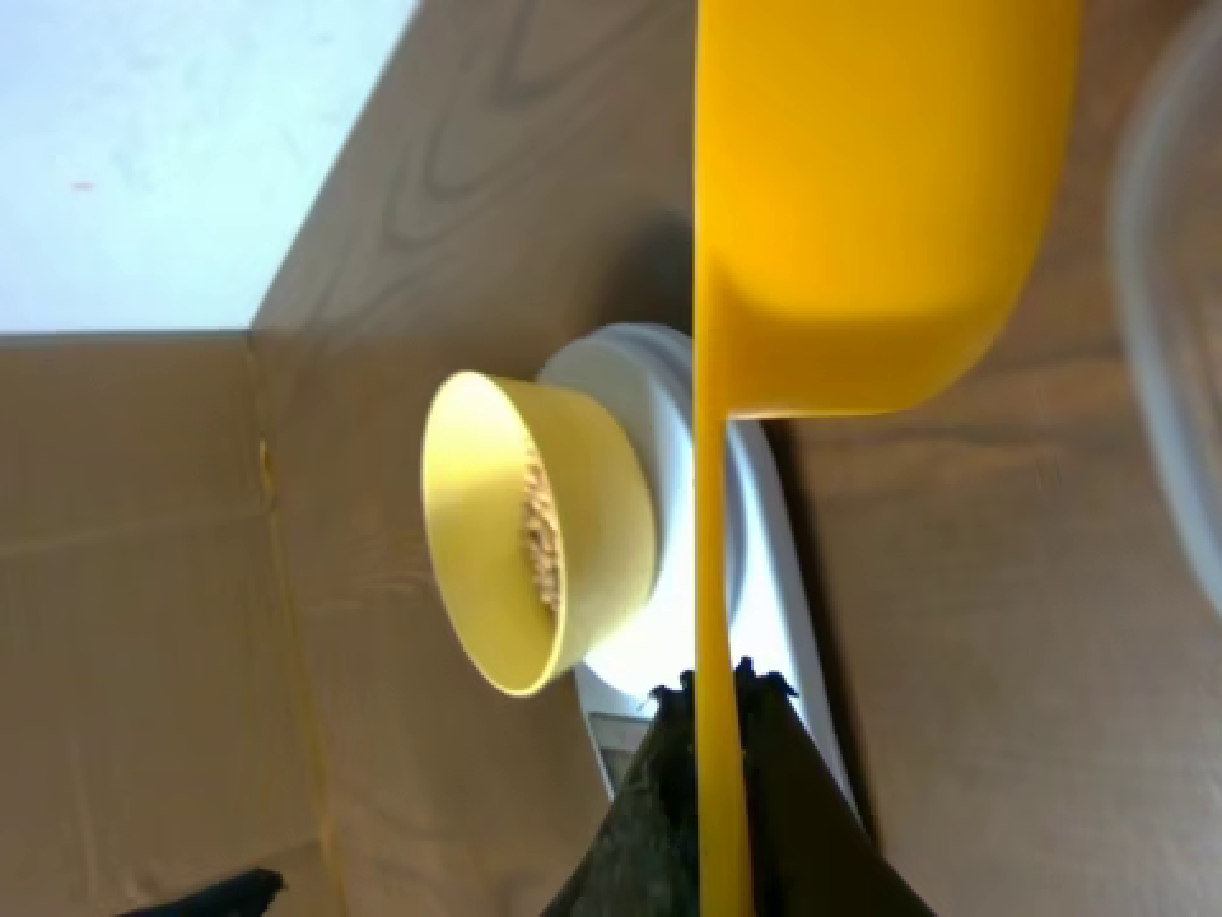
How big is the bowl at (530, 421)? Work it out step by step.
Actual span ≈ 11.1 cm
Edges: (539, 385), (539, 689)
Apparent span = 689 - 385 = 304 px
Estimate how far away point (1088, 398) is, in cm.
20.9
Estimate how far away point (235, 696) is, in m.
0.914
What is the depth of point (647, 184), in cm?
34.0
